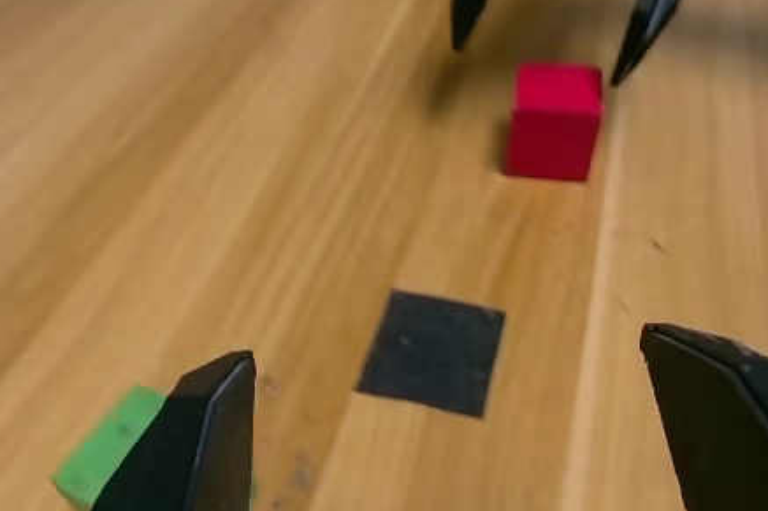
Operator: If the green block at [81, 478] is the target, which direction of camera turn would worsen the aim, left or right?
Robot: Right.
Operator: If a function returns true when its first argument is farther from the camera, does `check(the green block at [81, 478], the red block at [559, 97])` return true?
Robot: No.
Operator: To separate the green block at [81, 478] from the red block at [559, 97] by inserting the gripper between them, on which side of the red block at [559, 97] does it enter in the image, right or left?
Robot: Left.
